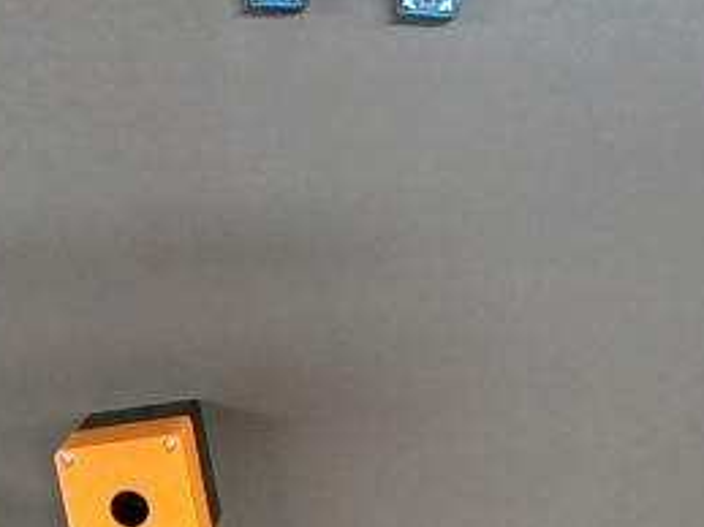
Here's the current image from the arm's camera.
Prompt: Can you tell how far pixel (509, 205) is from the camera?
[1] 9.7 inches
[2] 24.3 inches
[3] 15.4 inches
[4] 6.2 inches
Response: 2

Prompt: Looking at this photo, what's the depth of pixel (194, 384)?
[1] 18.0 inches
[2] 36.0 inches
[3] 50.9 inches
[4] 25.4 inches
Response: 4

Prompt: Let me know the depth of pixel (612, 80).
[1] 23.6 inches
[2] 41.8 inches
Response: 1

